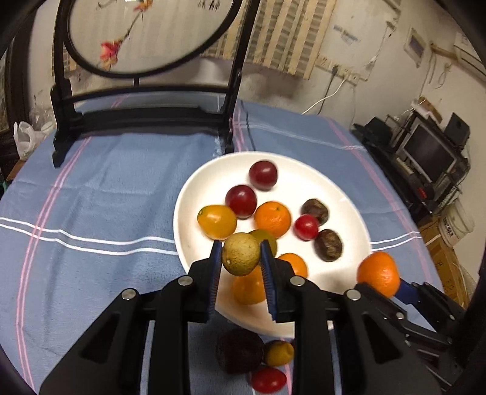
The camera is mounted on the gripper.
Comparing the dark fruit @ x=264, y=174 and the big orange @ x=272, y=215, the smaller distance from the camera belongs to the big orange.
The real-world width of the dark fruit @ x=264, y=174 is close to 1.5 in.
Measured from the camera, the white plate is 11.5 in away.
